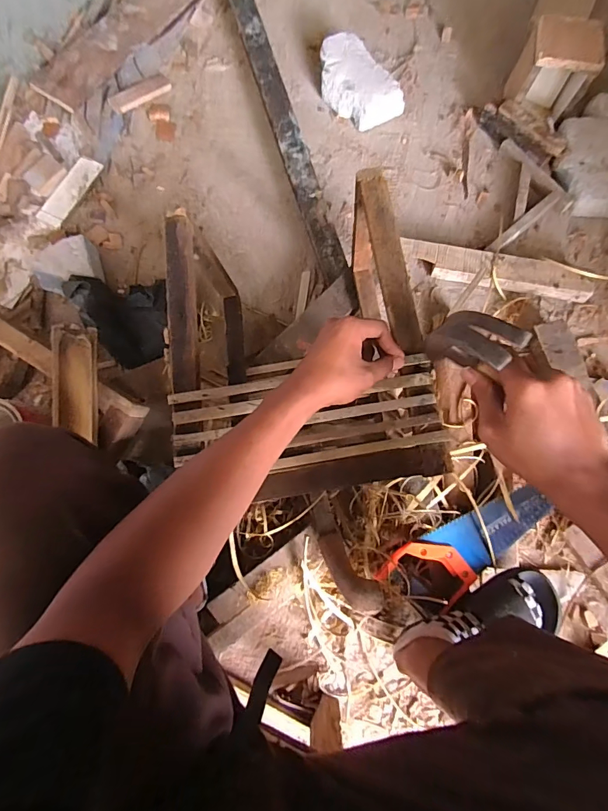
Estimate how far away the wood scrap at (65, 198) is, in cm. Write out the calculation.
Opposite edges: (94, 160), (44, 226)
True size: about 18.1 cm
Size in pixels = sqrt((94 - 44)^2 + (226 - 160)^2) = 83 px
Focal length: about 410 px
Distance = focal length * true size / size in pixels = 410 * 18.1 / 83 = 89.4 cm
